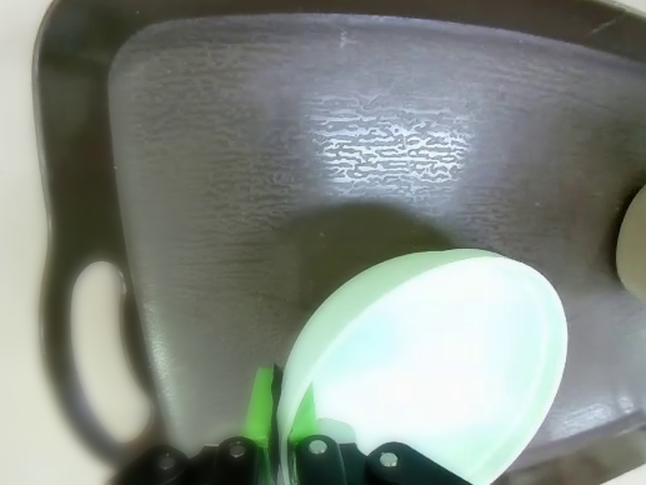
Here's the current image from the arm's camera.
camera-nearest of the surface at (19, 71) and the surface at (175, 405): surface at (19, 71)
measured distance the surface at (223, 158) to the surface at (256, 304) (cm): 6
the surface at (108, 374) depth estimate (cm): 18
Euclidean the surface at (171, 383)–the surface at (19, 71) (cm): 15
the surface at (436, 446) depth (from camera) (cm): 18
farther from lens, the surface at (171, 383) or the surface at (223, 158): surface at (171, 383)
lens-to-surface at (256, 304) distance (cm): 18
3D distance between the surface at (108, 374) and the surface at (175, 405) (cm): 3
